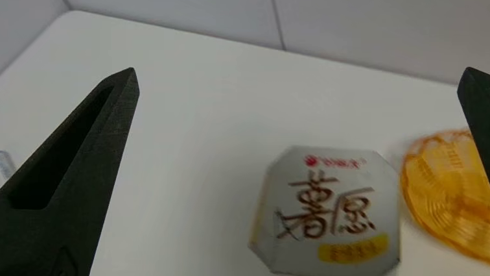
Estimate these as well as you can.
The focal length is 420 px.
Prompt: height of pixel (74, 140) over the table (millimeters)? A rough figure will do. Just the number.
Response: 316

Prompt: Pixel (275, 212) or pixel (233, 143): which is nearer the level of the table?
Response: pixel (233, 143)

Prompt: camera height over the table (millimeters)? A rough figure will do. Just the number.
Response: 383

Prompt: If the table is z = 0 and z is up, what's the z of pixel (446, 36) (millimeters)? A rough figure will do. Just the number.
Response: 67

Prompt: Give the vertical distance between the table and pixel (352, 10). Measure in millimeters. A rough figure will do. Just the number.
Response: 82

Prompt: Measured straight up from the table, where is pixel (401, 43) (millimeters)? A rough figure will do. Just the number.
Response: 47

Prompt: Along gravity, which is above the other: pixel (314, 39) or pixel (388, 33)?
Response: pixel (388, 33)

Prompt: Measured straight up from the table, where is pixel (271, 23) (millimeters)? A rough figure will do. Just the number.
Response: 42

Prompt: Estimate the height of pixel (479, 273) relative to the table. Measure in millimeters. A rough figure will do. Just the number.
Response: 0

